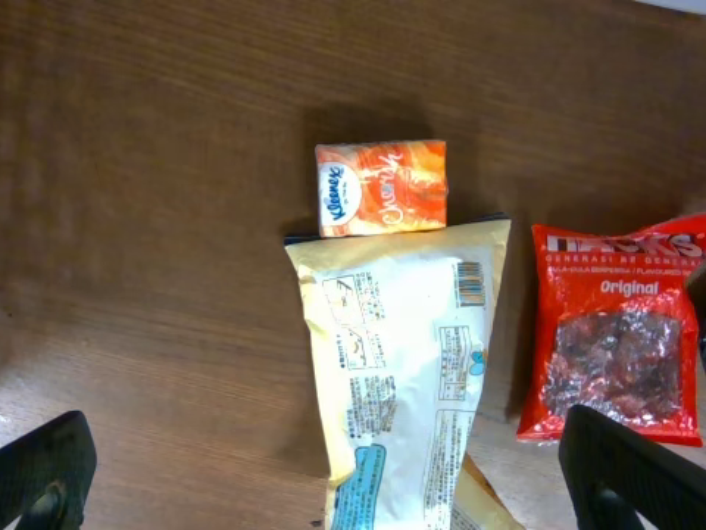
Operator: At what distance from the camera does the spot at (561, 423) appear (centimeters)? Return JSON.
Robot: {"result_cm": 30.9}
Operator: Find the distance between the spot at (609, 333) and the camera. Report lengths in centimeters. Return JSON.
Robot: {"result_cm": 29.0}
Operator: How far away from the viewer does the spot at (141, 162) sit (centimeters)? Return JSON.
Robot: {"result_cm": 29.1}
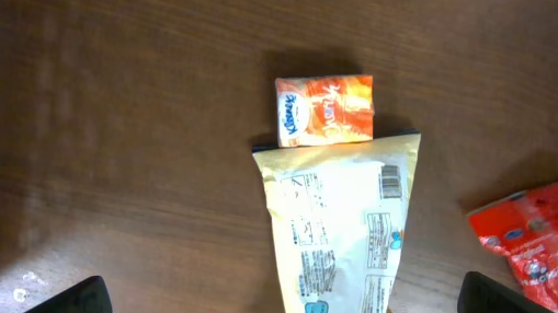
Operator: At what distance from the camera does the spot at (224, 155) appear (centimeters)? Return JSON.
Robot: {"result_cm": 30.8}
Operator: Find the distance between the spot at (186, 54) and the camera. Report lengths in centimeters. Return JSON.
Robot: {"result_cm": 29.7}
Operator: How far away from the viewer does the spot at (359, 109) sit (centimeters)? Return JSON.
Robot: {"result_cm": 27.2}
